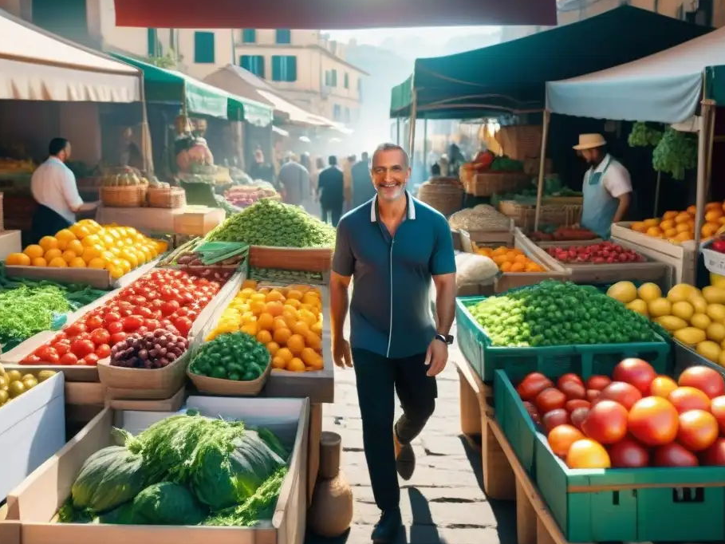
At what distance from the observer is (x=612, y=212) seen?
360 inches

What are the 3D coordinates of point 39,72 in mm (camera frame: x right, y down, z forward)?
(-2676, -1649, 6561)

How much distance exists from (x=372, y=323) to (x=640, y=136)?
660 centimetres

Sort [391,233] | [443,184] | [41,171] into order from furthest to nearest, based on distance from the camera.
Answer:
[443,184]
[41,171]
[391,233]

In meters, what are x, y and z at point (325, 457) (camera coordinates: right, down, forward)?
(-0.20, 0.99, 4.27)

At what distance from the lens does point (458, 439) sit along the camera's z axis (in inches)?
225

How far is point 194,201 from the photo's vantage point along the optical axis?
504 inches

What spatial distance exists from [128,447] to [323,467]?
1.12 metres

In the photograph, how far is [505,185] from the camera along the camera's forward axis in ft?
41.1

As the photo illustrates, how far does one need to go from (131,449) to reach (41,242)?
427 cm

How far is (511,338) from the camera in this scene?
186 inches

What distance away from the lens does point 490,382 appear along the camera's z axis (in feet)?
15.6

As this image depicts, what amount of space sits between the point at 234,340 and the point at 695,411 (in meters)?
2.48

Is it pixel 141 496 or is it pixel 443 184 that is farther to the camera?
pixel 443 184

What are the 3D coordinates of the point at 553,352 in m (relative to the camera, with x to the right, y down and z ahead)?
(1.10, 0.46, 4.57)

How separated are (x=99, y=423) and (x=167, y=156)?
11.8 m

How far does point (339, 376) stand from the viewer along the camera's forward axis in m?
7.43

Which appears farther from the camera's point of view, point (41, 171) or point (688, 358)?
point (41, 171)

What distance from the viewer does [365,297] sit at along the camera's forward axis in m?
4.01

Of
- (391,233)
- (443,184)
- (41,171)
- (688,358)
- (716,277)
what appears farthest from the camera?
(443,184)

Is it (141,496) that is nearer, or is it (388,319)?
(141,496)

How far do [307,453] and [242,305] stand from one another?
2.02 meters

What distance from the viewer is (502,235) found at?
31.5ft
